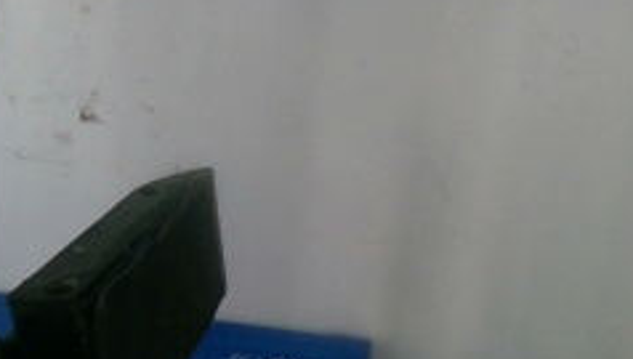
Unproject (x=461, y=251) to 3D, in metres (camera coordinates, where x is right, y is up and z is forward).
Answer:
(0.058, -0.028, 0.225)

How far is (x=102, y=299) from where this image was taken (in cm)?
6.6

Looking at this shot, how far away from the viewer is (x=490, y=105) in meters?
0.210

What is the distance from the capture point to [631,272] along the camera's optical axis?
21.5cm

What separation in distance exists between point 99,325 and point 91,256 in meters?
0.010

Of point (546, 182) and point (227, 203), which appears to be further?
point (227, 203)

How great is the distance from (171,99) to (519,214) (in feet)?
0.464

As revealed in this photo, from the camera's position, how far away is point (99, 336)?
0.066 m

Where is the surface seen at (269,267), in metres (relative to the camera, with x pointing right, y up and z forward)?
(-0.018, -0.035, 0.239)

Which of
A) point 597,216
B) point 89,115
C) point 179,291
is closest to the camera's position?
point 179,291

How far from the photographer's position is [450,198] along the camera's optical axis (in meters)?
0.220

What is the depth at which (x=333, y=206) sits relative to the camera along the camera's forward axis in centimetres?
22.9

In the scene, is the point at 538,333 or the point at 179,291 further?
the point at 538,333

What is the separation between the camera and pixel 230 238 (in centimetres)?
23.9

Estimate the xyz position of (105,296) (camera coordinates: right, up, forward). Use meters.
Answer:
(-0.022, -0.013, 0.067)

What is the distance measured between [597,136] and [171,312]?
7.07 inches

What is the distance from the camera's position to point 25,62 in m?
0.237

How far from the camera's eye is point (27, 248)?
10.04 inches

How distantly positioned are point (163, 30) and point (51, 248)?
0.102 meters

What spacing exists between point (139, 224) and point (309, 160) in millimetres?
149

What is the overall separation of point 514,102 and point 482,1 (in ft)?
0.128

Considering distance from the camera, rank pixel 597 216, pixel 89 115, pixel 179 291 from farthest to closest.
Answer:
1. pixel 89 115
2. pixel 597 216
3. pixel 179 291
